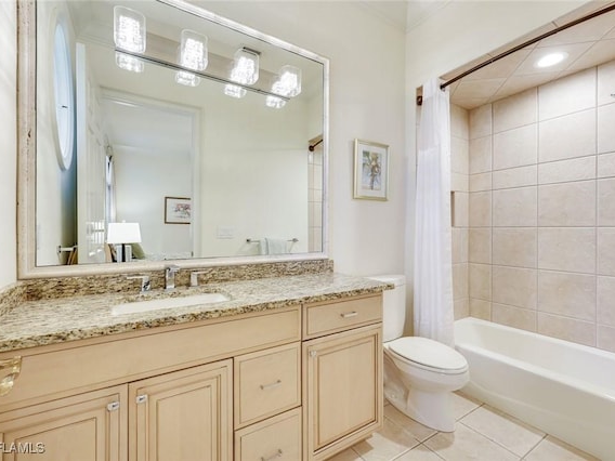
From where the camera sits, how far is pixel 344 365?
138cm

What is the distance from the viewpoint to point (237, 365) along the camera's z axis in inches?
43.2

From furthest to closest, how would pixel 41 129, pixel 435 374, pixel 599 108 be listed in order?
pixel 599 108 > pixel 435 374 > pixel 41 129

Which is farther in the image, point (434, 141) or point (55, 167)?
point (434, 141)

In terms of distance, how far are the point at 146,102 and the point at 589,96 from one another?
8.93 feet

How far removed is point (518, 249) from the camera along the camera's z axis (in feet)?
7.49

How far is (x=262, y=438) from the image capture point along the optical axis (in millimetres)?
1158

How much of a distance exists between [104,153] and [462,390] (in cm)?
258

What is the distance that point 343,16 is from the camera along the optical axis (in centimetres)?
198

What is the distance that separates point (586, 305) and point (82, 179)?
120 inches

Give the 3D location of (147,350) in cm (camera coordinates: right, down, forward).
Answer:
(-50, 38, 94)

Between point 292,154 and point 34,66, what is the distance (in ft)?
3.92

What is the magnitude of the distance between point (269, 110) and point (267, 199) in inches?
21.4

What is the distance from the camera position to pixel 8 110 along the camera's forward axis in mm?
1053

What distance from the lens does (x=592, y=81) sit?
74.3 inches

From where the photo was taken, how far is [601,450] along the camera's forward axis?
1386 mm

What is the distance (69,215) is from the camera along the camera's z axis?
4.32ft

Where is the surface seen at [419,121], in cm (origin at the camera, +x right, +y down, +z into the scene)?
(84, -82, 218)

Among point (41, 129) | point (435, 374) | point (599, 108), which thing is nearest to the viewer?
point (41, 129)

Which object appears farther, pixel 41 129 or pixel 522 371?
pixel 522 371

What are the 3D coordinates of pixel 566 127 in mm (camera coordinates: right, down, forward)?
(1835, -731, 2019)

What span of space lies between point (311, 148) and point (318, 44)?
676 millimetres

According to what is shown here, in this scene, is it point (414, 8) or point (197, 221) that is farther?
point (414, 8)
